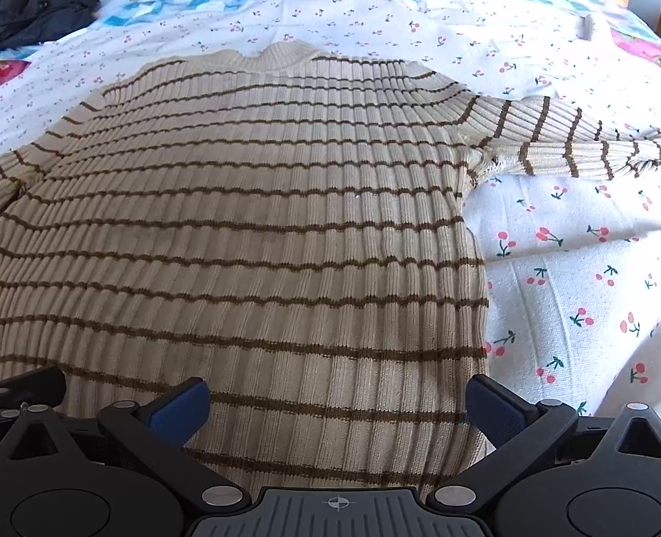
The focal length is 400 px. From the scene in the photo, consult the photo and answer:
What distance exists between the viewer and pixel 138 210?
0.803 ft

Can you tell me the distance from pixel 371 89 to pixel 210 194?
0.17 metres

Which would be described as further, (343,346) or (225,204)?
(225,204)

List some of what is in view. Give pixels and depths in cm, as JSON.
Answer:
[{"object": "bed sheet", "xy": [605, 278], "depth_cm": 17.2}]

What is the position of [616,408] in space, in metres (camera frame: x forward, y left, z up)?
(0.150, -0.141, -0.068)

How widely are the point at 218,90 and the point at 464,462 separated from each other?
346 mm

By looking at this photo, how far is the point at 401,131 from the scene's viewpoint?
10.88 inches

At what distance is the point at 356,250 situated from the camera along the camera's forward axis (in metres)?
0.21

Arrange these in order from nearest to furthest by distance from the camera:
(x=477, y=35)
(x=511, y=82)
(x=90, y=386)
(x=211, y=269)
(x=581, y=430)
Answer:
(x=581, y=430) → (x=90, y=386) → (x=211, y=269) → (x=511, y=82) → (x=477, y=35)

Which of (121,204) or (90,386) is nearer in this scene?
(90,386)

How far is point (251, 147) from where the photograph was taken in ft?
0.91

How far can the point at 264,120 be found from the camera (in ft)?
0.98

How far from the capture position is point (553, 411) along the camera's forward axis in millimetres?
79

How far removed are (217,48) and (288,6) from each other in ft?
0.44

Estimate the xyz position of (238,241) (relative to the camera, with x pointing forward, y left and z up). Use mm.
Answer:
(224, 53, 15)

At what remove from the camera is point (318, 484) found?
0.14m

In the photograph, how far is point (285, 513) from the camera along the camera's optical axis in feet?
0.17

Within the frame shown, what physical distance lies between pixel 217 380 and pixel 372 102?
25.0cm
